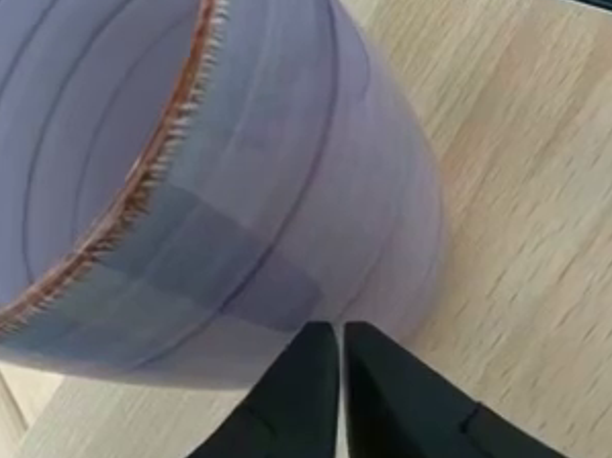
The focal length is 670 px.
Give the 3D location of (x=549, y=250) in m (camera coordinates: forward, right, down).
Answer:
(0.157, 0.057, 0.005)

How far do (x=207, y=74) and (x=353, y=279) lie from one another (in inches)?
2.06

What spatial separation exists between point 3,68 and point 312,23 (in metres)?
0.07

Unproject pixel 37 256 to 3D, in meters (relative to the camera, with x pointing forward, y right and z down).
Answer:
(0.140, -0.057, 0.006)

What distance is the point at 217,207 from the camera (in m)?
0.09

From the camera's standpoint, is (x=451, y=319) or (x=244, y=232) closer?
(x=244, y=232)

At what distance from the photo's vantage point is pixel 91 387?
0.23 m

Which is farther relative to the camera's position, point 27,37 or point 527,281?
point 527,281

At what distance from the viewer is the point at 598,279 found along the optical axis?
0.487 feet

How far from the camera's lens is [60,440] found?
0.754 feet

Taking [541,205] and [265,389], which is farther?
[541,205]

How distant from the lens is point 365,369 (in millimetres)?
88

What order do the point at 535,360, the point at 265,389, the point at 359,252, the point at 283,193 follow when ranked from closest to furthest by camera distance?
1. the point at 265,389
2. the point at 283,193
3. the point at 359,252
4. the point at 535,360

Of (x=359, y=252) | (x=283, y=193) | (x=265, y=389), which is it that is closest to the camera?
(x=265, y=389)

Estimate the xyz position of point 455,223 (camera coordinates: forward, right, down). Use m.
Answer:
(0.173, 0.038, -0.001)

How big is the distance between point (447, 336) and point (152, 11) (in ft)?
0.33

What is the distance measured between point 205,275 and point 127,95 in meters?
0.07

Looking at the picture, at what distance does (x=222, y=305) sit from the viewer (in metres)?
0.10

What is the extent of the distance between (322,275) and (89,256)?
4.4 centimetres

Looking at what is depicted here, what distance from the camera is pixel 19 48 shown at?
0.444 feet

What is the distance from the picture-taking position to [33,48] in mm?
137

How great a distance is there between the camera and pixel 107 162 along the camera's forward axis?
0.497ft
